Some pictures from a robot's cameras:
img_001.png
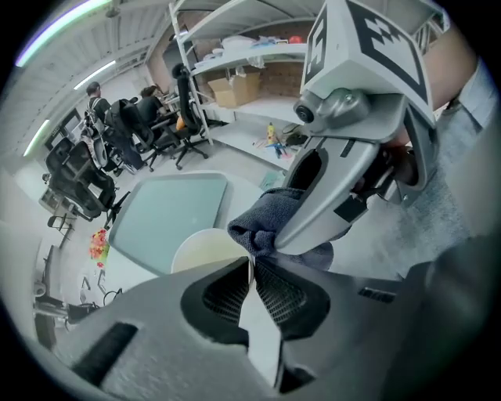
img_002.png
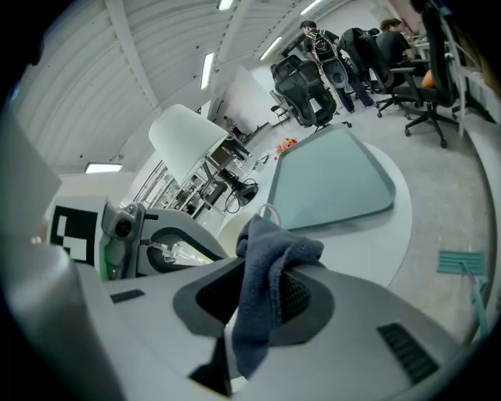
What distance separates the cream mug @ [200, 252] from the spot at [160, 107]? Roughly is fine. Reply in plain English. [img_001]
Straight-line distance, the cream mug @ [200, 252] to the spot at [160, 107]: 237 cm.
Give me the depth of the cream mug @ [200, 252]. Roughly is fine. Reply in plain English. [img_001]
The camera's distance to the cream mug @ [200, 252] comes out to 11 cm.
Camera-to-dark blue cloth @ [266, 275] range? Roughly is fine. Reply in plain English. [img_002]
Seen from the camera, the dark blue cloth @ [266, 275] lies at a depth of 8 cm.
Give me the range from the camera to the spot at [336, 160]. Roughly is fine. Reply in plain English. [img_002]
The range from the camera to the spot at [336, 160] is 22 cm.
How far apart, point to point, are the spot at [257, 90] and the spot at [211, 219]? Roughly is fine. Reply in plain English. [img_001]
From the spot at [257, 90] to the spot at [211, 219] it is 122 cm.
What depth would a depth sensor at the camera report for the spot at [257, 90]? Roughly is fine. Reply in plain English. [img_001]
The picture puts the spot at [257, 90] at a depth of 85 cm.
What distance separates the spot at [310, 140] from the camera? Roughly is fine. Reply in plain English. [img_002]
The camera's distance to the spot at [310, 140] comes out to 36 cm.
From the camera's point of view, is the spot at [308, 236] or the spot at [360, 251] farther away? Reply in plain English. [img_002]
Comparing the spot at [308, 236] and the spot at [360, 251], the more distant object is the spot at [308, 236].
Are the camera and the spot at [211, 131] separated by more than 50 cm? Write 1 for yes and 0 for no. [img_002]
0
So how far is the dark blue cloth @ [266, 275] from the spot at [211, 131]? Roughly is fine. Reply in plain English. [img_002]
A straight line from the dark blue cloth @ [266, 275] to the spot at [211, 131] would be 31 cm long.
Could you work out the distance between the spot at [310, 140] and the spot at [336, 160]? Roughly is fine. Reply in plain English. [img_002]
The spot at [310, 140] and the spot at [336, 160] are 19 cm apart.
